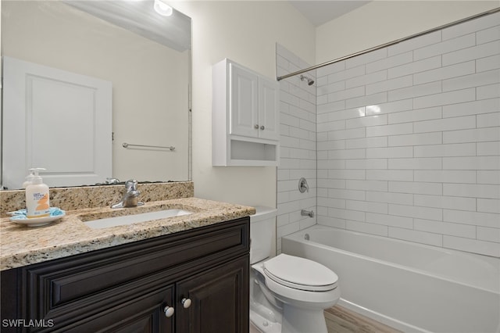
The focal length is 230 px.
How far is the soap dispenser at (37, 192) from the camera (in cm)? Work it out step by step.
Endpoints: (36, 167), (37, 217)
Real size ≈ 16.3 cm
Size in the image = √((37 − 36)² + (217 − 167)²) = 50 px
Depth = focal length × real size / size in the image = 230 × 16.3 / 50 = 75.0 cm
